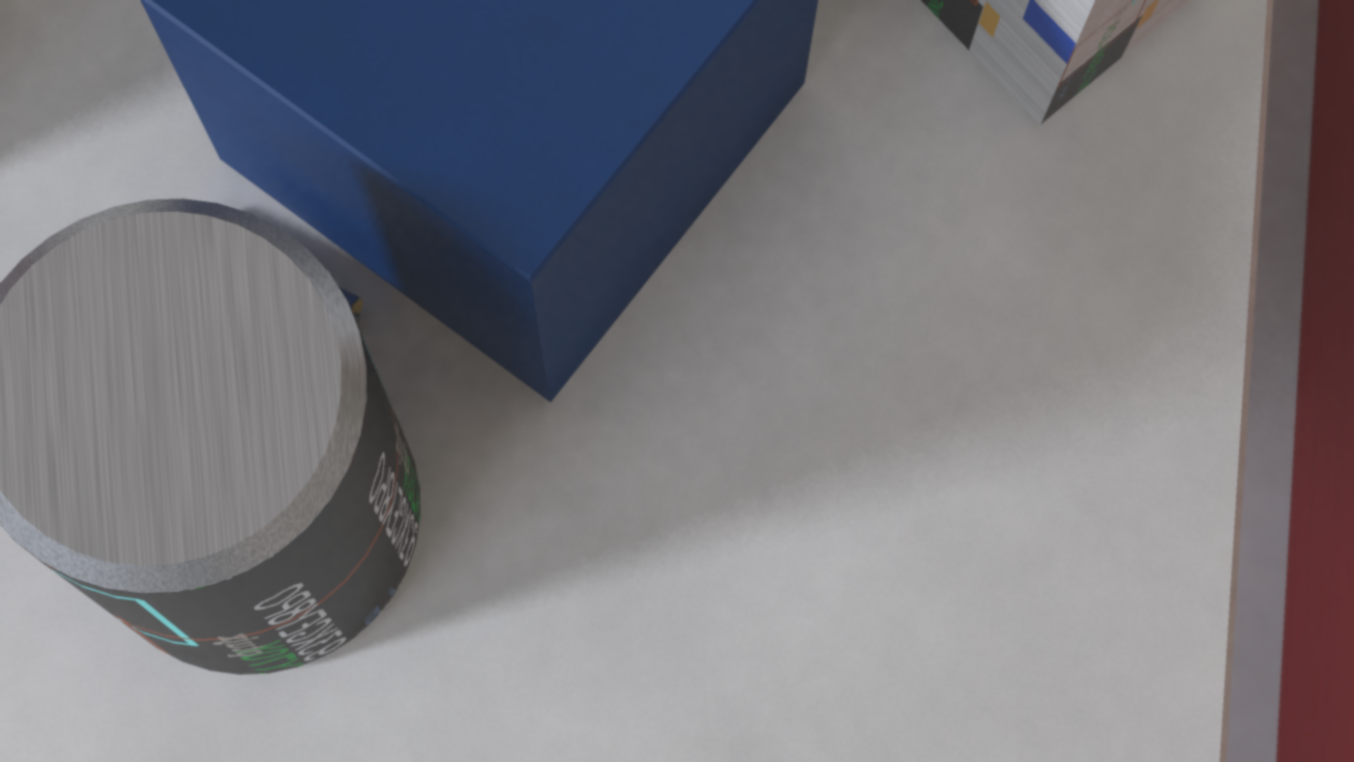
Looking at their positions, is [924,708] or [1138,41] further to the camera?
[1138,41]

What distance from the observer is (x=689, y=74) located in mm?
448

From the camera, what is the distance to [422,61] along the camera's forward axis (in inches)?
17.66

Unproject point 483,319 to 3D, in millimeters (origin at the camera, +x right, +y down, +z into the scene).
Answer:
(-42, -13, 495)

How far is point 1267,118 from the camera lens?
124.4cm

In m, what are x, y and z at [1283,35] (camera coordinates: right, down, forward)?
(0.334, -0.190, 1.257)

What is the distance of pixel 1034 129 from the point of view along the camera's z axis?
1.783 ft

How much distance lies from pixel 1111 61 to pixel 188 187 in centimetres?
22.0

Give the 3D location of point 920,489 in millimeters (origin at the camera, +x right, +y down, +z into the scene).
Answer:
(55, 25, 520)

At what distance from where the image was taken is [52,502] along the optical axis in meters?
0.40

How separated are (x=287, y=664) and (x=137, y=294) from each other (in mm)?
113

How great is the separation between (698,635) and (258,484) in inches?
5.38

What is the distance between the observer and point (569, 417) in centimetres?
52.3

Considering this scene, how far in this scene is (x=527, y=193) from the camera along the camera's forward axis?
441mm

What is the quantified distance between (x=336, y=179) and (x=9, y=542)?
118 millimetres

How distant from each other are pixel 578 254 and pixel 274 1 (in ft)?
0.26

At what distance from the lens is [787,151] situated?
0.54 meters

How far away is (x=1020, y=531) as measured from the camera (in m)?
0.52

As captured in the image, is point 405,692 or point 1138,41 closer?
point 405,692

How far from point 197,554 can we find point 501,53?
0.12m
